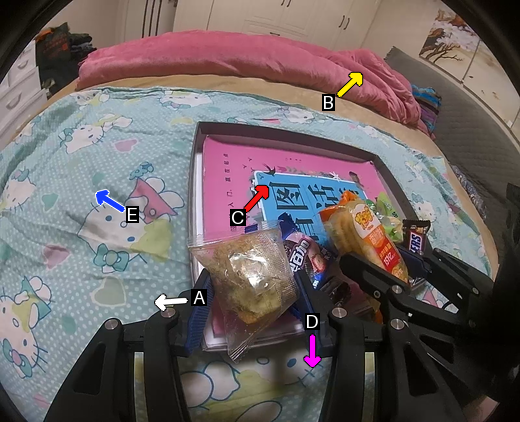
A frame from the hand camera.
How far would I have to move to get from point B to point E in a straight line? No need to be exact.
Roughly 1057 mm.
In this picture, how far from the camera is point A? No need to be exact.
Roughly 126 mm.
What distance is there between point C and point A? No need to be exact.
Roughly 152 mm.
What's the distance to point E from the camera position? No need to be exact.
Roughly 155 mm.
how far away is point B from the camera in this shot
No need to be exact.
Roughly 661 mm.
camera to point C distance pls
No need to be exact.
Roughly 212 mm.
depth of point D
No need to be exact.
Roughly 129 mm.
